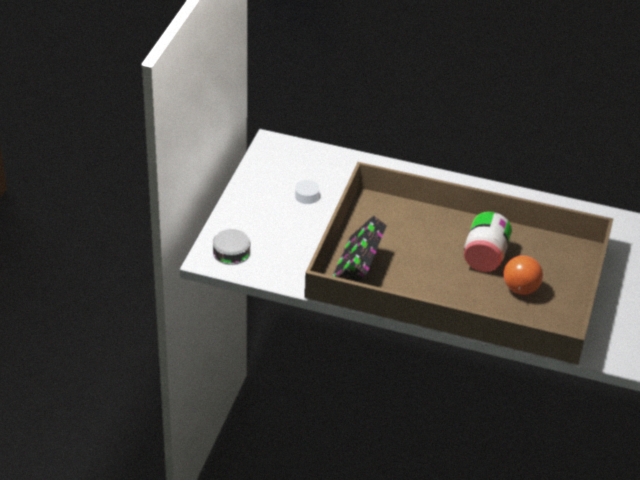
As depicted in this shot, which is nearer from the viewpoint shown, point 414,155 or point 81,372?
point 81,372

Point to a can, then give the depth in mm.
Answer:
(231, 246), 3135 mm

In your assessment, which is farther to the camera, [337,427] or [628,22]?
[628,22]

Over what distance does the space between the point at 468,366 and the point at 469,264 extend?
111.3 centimetres

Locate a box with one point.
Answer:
(360,250)

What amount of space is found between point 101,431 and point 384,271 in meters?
1.211

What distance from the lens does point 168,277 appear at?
318.8 cm

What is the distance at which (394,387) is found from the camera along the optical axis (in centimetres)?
412.8

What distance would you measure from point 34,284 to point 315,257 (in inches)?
62.84

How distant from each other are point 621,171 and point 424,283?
1996 mm

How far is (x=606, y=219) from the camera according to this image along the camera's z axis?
3.188 metres

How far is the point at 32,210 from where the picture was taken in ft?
15.250

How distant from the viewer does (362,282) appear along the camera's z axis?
3111mm

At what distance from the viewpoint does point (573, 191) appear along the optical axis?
4819mm

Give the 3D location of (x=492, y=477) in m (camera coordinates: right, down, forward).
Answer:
(0.473, 0.651, 3.896)

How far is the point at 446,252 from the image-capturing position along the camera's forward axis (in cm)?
319.3

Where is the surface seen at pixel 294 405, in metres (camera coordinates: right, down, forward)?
(-0.073, 0.473, 4.064)

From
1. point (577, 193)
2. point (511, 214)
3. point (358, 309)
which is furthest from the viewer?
point (577, 193)

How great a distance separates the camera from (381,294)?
117.97 inches
